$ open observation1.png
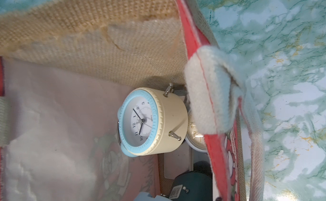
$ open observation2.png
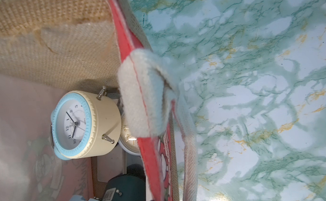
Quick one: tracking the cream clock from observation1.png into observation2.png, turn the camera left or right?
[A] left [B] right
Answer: A
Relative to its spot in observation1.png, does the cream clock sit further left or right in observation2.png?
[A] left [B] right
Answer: A
